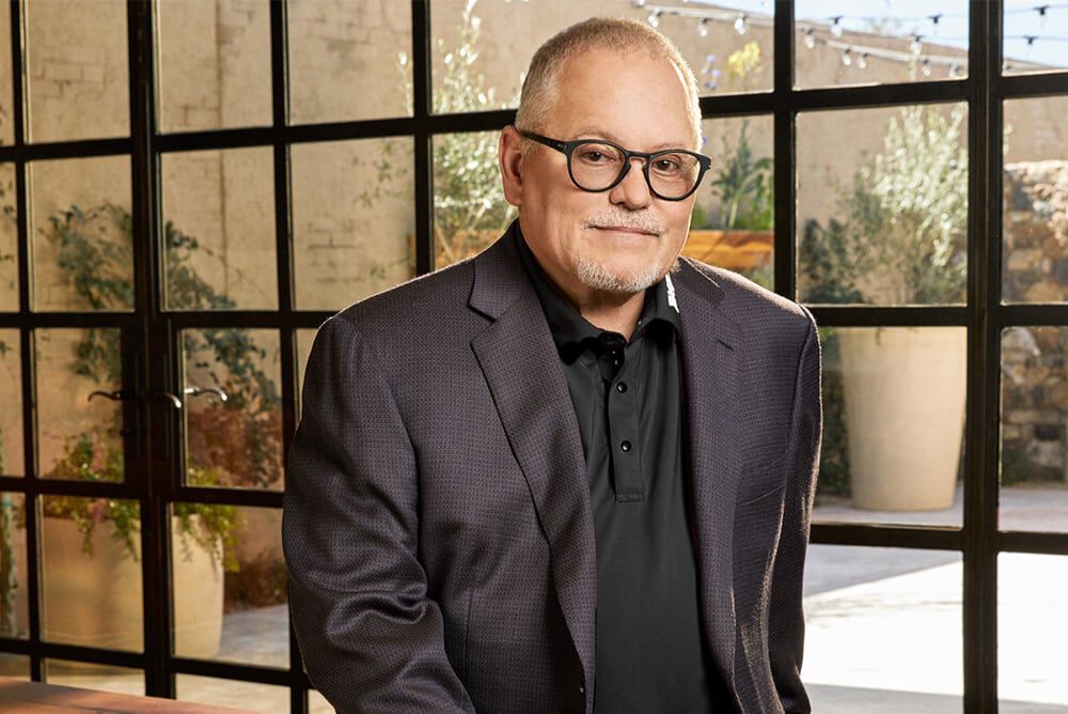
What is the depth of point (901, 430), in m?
3.09
